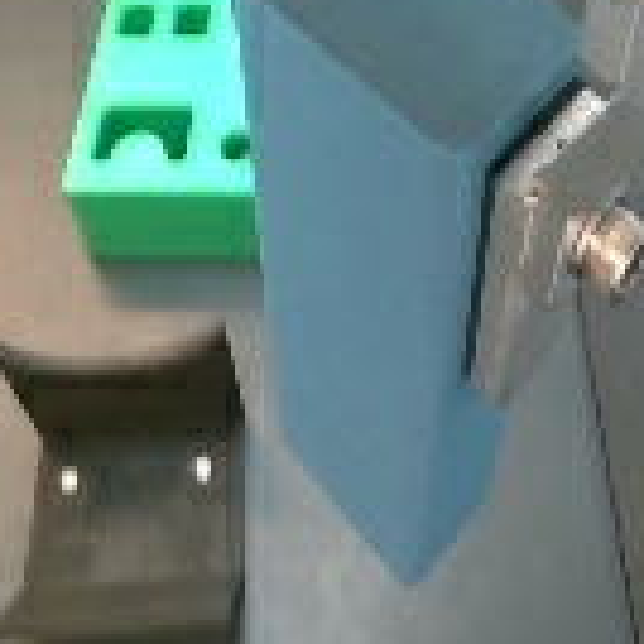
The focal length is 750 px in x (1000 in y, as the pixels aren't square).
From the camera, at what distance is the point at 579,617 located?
0.38 meters

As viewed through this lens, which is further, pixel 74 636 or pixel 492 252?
pixel 74 636

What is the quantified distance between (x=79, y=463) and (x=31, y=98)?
0.25 metres

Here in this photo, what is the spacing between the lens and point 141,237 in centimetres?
49.5

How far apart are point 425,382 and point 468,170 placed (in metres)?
0.04

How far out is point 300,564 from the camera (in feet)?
1.33

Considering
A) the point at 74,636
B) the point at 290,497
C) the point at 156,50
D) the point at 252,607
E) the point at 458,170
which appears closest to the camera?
the point at 458,170

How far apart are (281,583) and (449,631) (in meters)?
0.09

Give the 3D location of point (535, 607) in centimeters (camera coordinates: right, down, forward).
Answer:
(11.4, 11.4, 38.6)

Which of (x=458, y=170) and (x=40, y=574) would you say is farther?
(x=40, y=574)

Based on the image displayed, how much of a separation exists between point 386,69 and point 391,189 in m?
0.01

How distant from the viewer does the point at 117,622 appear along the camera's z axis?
0.36m

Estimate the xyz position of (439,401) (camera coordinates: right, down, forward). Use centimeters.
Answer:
(2.1, 1.1, 13.3)

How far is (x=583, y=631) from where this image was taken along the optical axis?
37.8 centimetres

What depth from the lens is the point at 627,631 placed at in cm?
37.6

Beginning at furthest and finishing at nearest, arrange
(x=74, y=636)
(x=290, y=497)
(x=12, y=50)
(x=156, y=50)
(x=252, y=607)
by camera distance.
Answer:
(x=12, y=50) → (x=156, y=50) → (x=290, y=497) → (x=252, y=607) → (x=74, y=636)

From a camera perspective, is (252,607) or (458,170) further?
(252,607)

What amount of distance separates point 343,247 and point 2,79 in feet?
1.78

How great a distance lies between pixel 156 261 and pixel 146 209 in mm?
37

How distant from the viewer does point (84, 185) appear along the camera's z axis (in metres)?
0.47

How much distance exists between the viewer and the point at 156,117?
20.00 inches

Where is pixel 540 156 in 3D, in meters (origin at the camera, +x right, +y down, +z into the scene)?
(0.031, -0.018, 0.106)

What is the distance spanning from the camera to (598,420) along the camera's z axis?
430mm
